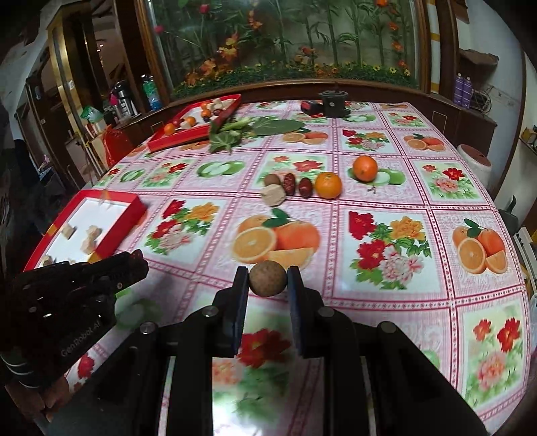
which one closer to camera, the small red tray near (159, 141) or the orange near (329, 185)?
the orange
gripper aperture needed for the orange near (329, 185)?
3.2 cm
